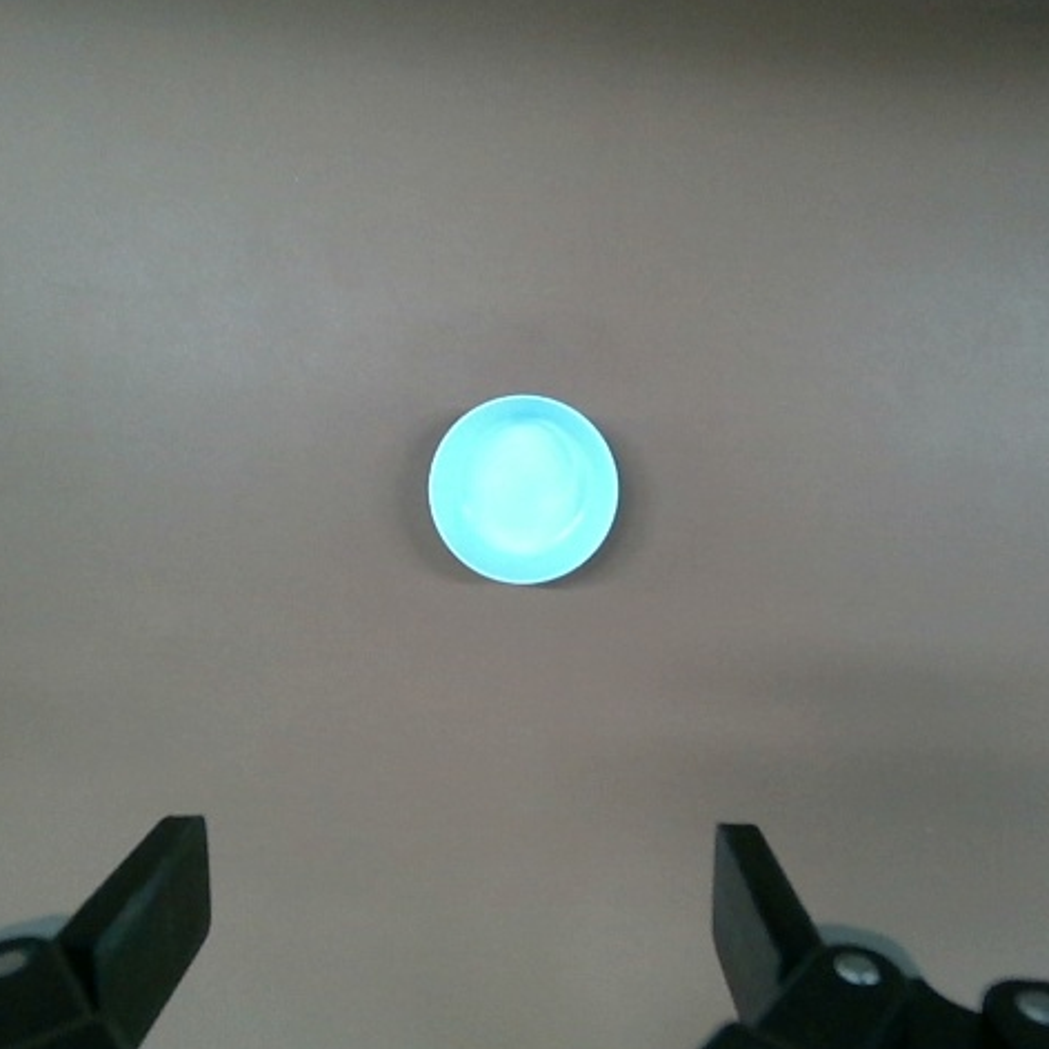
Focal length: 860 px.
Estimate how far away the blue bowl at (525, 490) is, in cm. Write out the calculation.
True size ≈ 12.3 cm
Opposite edges: (427, 491), (618, 491)
Size in the image = 618 - 427 = 191 px
Depth = focal length · true size / size in the image = 860 · 12.3 / 191 = 55.4 cm
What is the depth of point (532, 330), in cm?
58.0
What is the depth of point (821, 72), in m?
0.56
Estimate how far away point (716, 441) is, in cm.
58.4
